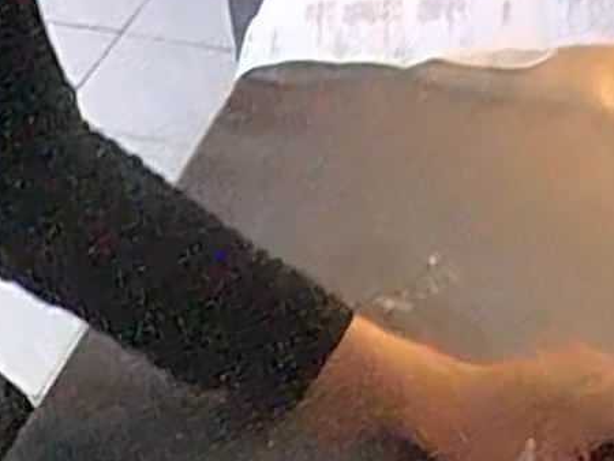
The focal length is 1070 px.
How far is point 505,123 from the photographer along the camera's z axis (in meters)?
0.690

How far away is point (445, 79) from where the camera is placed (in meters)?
0.704

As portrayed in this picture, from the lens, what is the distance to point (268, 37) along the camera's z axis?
738 millimetres

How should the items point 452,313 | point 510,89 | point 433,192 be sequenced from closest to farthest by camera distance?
1. point 452,313
2. point 433,192
3. point 510,89

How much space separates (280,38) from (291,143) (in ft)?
0.311

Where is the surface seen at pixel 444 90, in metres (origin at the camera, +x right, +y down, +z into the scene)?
(0.089, -0.090, 0.698)

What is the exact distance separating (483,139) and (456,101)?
0.034m

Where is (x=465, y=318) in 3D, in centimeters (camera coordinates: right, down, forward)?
(8.3, 4.6, 55.2)

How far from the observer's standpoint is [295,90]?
0.691 m

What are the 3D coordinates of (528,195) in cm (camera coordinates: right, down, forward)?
(13.4, -2.1, 64.6)

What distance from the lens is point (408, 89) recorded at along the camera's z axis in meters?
0.691

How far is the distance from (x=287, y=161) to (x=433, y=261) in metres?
0.131

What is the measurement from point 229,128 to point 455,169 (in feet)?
0.486

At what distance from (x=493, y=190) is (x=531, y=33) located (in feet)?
0.414

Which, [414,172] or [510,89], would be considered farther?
[510,89]

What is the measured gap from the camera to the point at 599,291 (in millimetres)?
578

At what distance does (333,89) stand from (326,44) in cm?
4.7

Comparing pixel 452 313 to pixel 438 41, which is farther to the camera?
pixel 438 41

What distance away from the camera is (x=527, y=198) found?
25.35 inches

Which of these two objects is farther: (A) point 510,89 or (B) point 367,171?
(A) point 510,89

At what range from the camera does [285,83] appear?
69.9cm

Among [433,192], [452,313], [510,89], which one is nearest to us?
[452,313]

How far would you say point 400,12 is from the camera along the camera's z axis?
735mm
